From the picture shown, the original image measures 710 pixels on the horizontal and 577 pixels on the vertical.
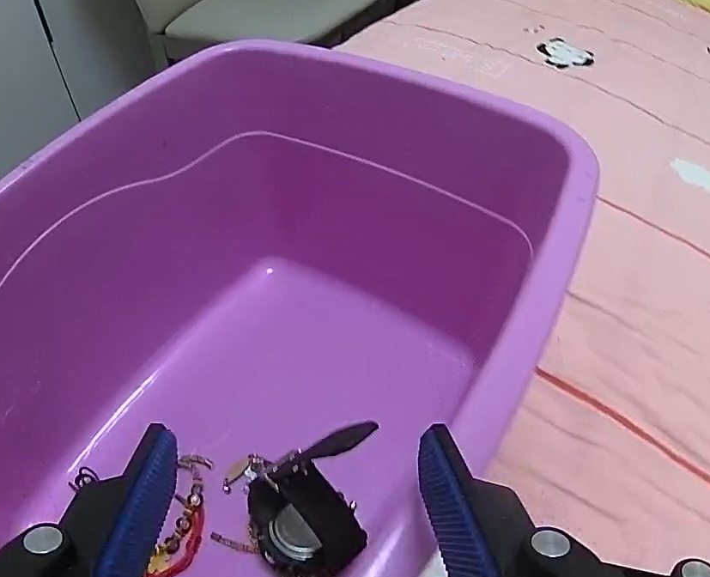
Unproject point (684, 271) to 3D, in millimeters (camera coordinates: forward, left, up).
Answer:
(428, -313, 20)

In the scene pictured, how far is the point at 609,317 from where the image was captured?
0.390 meters

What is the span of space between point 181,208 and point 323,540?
22.9 centimetres

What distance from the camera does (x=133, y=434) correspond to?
32.7 centimetres

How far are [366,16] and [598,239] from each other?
0.775m

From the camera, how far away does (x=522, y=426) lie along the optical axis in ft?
1.091

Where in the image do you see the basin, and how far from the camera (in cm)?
(378,74), 28.5 cm

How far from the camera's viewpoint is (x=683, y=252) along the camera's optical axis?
0.443m

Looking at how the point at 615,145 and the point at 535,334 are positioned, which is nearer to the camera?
the point at 535,334

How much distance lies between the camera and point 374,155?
32.1cm

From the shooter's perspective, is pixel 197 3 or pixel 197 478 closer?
pixel 197 478

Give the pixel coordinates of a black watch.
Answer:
(304, 522)

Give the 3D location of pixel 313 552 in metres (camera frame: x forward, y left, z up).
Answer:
(0.252, 0.019, -0.139)

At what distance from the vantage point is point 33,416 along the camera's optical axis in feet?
0.907

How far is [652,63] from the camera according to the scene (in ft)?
2.404

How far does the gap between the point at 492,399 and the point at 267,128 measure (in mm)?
268

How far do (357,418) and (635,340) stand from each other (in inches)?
9.05

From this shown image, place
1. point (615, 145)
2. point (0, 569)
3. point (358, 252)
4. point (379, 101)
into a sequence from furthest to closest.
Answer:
point (615, 145)
point (358, 252)
point (379, 101)
point (0, 569)

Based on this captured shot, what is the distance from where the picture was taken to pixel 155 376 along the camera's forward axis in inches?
14.06
